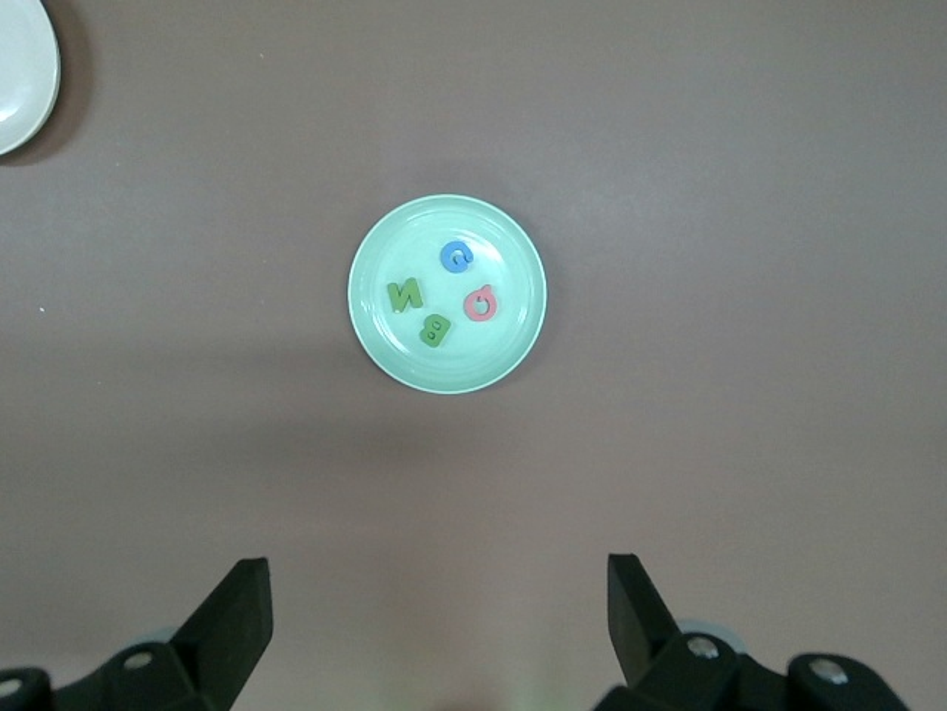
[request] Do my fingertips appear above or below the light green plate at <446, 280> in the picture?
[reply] below
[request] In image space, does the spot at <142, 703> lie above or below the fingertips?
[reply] below
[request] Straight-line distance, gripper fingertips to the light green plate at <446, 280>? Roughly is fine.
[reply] 450 mm
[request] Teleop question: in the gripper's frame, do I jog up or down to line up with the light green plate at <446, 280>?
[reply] up
